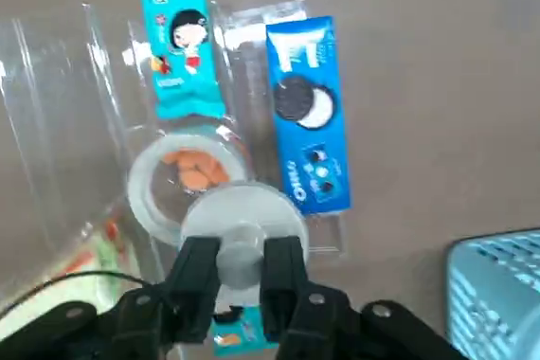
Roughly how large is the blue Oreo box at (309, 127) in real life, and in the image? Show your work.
Physical size ≈ 17.3 cm
Edge pixels: (297, 20), (320, 212)
Size in pixels = √((320 - 297)² + (212 - 20)²) = 193 px
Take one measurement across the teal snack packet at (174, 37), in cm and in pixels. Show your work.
Physical size ≈ 4.7 cm
Edge pixels: (149, 40), (212, 34)
Size in pixels = √((212 - 149)² + (40 - 34)²) = 63 px
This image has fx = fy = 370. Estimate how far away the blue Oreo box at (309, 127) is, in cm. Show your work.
Distance from the camera = focal length · physical size / size in pixels = 370 · 17.3 / 193 = 33.2 cm
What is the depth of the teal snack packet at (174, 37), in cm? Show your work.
Distance from the camera = focal length · physical size / size in pixels = 370 · 4.7 / 63 = 27.6 cm
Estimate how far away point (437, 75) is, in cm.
41.2
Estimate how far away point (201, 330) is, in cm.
11.0
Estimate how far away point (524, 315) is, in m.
0.291
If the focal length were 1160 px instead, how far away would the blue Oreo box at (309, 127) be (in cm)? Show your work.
Distance from the camera = focal length · physical size / size in pixels = 1160 · 17.3 / 193 = 104.0 cm
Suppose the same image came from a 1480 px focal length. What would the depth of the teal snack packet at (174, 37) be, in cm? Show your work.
Distance from the camera = focal length · physical size / size in pixels = 1480 · 4.7 / 63 = 110.4 cm
